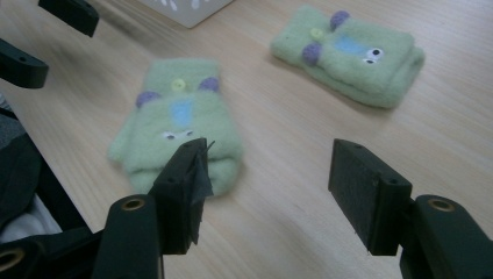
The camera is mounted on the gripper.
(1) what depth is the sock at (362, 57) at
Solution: 7.3 inches.
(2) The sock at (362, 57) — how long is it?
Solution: 4.2 inches.
